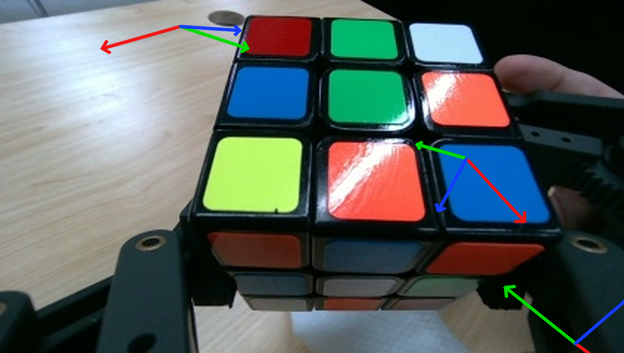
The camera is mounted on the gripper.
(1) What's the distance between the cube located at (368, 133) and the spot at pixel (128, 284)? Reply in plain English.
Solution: Straight-line distance, the cube located at (368, 133) to the spot at pixel (128, 284): 0.056 m.
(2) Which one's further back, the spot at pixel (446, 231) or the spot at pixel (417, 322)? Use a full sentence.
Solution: Given the spot at pixel (446, 231) and the spot at pixel (417, 322), the farther one from the lens is the spot at pixel (417, 322).
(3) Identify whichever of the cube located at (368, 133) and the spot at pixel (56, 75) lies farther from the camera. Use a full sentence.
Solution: Of the pair the cube located at (368, 133) and the spot at pixel (56, 75), the one farther out is the spot at pixel (56, 75).
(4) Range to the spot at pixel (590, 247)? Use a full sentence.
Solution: The spot at pixel (590, 247) lies at roughly 0.066 m from the camera.
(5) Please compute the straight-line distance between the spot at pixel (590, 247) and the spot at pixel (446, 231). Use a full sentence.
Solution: distance from the spot at pixel (590, 247) to the spot at pixel (446, 231) is roughly 0.036 m
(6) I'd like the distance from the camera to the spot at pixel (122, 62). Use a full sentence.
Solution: The picture puts the spot at pixel (122, 62) at a depth of 0.326 m.
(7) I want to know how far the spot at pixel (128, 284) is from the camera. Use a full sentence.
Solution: The depth of the spot at pixel (128, 284) is 0.060 m.
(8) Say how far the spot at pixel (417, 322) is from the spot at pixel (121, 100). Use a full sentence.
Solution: The estimated distance from the spot at pixel (121, 100) to the spot at pixel (417, 322) is 0.301 m.
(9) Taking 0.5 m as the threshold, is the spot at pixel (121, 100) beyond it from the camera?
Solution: No
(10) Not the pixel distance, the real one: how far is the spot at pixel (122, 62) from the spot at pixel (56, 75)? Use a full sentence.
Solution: The distance from the spot at pixel (122, 62) to the spot at pixel (56, 75) is 0.058 m.
